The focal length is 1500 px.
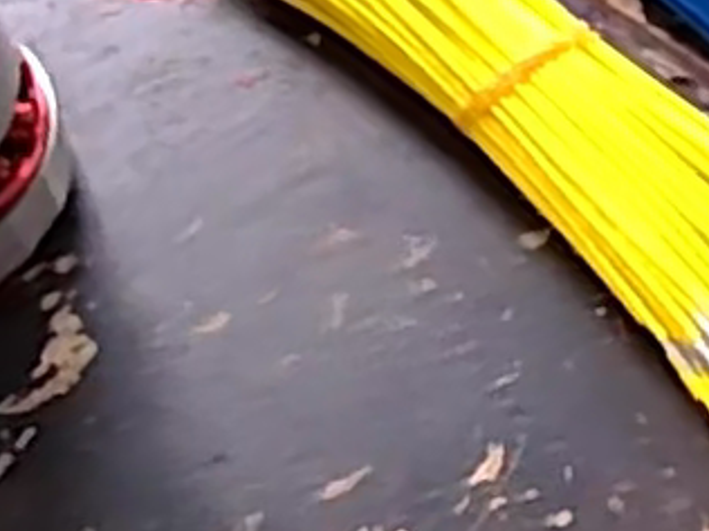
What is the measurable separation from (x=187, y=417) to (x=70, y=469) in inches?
1.27

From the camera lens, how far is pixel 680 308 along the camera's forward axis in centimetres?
38.6

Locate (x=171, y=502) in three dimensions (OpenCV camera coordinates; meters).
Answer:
(-0.046, 0.060, 0.390)

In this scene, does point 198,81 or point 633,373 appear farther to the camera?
point 198,81

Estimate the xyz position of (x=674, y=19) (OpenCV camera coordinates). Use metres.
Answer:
(0.099, -0.076, 0.454)

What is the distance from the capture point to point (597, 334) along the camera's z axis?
407 mm

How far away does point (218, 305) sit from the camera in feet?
1.378

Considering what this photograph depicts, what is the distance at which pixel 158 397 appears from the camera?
40.8cm

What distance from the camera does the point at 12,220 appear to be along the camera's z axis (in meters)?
0.406

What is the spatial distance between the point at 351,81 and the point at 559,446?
0.443 feet

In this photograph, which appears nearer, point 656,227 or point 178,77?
point 656,227

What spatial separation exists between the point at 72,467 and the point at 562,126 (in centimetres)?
15.9

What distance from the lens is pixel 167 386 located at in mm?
410

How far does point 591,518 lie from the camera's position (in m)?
0.378

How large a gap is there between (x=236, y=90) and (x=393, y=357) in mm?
105

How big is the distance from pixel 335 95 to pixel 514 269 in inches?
3.25

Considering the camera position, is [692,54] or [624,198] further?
[692,54]

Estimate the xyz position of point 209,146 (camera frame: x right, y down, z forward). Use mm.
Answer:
(-43, -35, 446)

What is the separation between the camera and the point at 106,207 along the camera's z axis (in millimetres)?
438

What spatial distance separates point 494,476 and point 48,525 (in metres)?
0.114

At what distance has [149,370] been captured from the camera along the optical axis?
0.413 m
